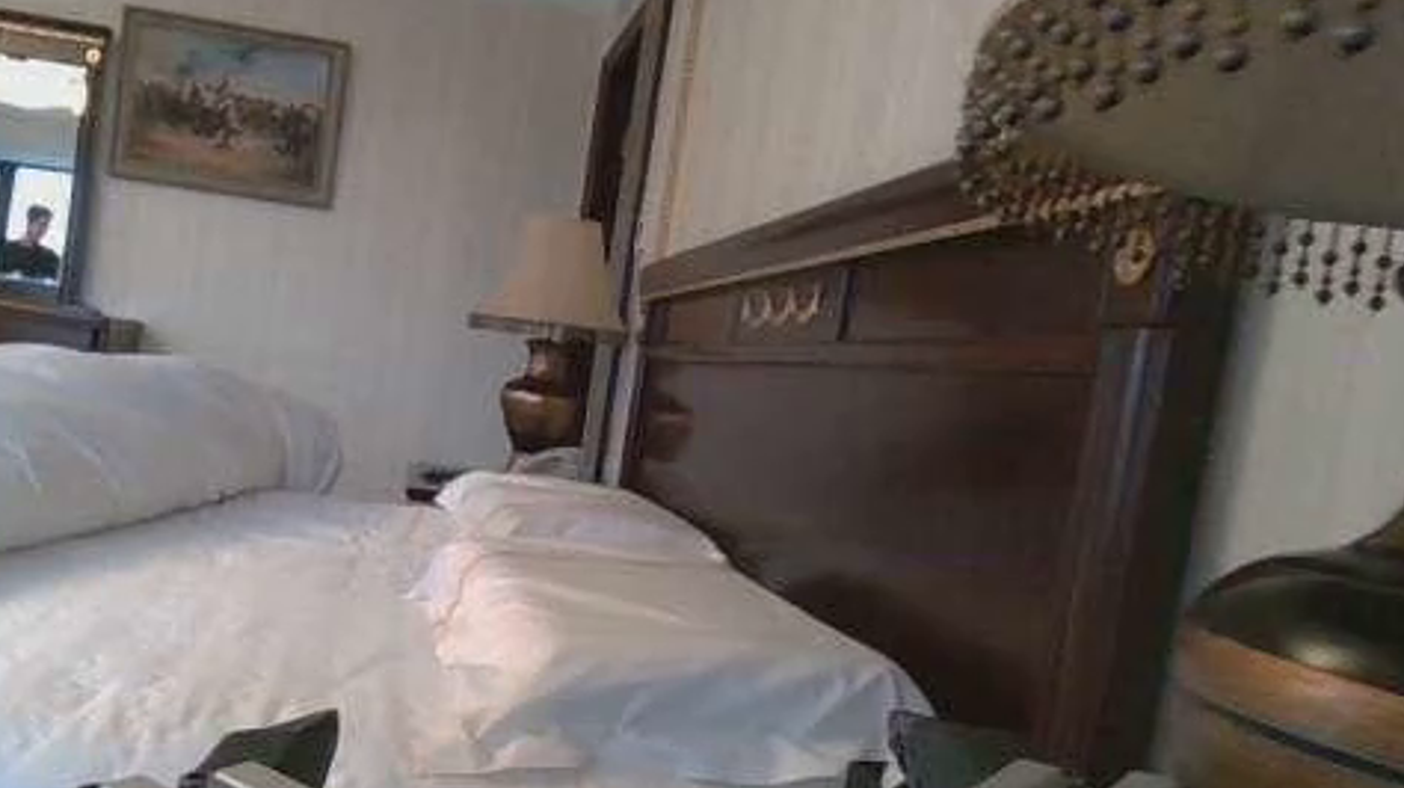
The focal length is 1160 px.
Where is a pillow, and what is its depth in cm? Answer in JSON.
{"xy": [629, 665], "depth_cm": 97.4}
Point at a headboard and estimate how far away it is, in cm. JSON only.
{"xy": [934, 422], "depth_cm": 123.6}
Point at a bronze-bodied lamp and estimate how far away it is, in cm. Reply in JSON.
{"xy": [1269, 42], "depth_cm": 27.5}
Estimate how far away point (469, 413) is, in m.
4.400
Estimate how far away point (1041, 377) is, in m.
1.039
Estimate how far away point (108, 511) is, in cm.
171.0
